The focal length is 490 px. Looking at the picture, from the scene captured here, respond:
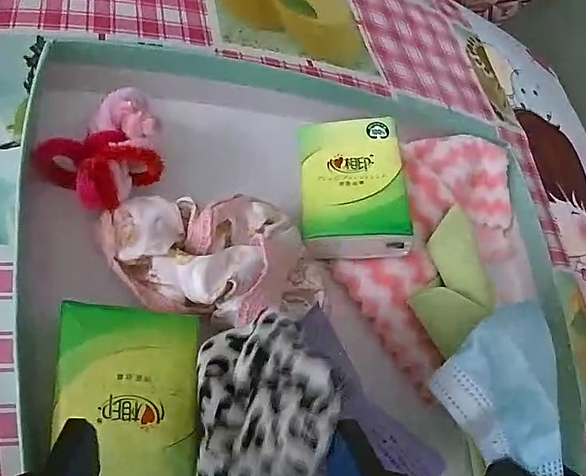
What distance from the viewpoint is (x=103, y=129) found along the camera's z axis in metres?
0.17

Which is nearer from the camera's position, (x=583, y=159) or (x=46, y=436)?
(x=46, y=436)

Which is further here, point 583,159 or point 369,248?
point 583,159

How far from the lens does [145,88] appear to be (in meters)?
0.21

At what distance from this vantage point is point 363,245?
209mm

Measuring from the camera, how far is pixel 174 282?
0.16 meters

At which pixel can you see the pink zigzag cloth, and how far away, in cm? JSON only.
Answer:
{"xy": [451, 201], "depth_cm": 23.7}

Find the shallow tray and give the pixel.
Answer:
(30, 251)

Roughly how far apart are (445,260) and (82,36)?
0.21 meters

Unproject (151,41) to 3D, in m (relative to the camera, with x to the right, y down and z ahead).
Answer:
(-0.069, -0.105, 0.235)

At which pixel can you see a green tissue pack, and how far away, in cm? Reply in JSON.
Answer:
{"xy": [126, 403], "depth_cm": 13.6}

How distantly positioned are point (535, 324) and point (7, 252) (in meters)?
0.22

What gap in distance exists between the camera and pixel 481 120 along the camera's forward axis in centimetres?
36.8

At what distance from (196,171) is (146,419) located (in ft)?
0.37

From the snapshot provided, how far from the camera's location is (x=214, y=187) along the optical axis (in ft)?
0.70

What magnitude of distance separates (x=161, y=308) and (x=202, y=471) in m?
0.06

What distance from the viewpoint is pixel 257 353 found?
0.464ft

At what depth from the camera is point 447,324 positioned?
0.21 meters

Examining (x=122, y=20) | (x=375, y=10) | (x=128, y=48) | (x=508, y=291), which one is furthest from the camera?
(x=375, y=10)

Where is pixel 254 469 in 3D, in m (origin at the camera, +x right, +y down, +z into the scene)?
(-0.009, 0.065, 0.127)
